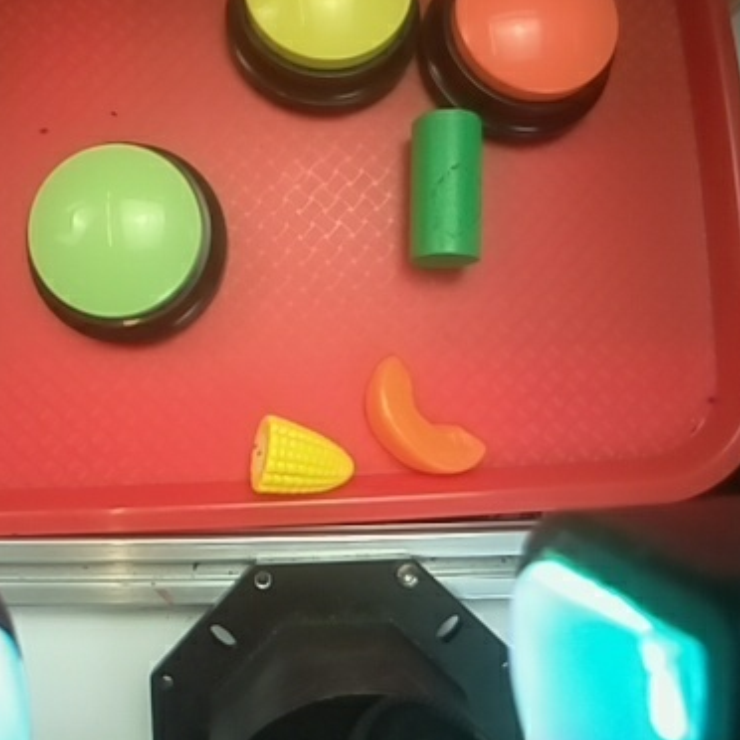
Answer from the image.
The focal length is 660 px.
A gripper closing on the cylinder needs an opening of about 0.030 metres.
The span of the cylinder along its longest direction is 0.067 metres.
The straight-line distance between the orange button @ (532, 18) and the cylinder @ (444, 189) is 0.082 metres.
